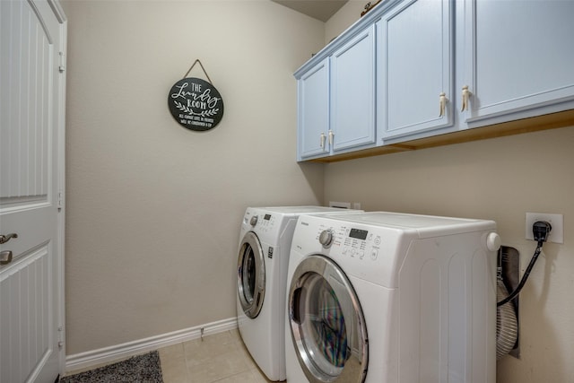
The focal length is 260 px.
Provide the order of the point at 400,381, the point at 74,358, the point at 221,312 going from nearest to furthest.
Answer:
the point at 400,381 → the point at 74,358 → the point at 221,312

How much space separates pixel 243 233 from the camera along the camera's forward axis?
1.91 metres

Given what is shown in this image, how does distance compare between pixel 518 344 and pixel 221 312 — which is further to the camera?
pixel 221 312

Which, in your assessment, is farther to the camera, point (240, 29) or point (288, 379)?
point (240, 29)

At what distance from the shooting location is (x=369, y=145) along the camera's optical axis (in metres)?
1.59

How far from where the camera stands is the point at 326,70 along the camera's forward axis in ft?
6.36

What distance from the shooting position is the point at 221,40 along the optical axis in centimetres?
204

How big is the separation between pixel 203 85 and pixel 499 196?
6.45 feet

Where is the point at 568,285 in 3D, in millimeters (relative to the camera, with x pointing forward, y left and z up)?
(1055, -1140, -382)

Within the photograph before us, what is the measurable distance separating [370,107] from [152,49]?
60.3 inches

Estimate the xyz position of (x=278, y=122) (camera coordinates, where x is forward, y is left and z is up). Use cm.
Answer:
(228, 7, 60)

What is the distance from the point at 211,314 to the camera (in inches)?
78.9

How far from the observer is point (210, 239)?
2002 millimetres

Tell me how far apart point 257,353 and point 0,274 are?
128cm

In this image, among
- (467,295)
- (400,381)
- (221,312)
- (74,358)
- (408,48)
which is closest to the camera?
(400,381)

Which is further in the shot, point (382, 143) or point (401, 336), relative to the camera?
point (382, 143)

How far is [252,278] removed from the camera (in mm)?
1821

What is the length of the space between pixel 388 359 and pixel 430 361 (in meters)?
0.20

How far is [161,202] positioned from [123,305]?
719 mm

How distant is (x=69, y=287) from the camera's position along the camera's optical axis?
5.22 ft

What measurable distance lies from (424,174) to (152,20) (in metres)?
2.10

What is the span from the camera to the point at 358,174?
2121 mm

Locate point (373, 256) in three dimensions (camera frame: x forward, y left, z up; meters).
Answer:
(0.90, -0.30, -0.23)
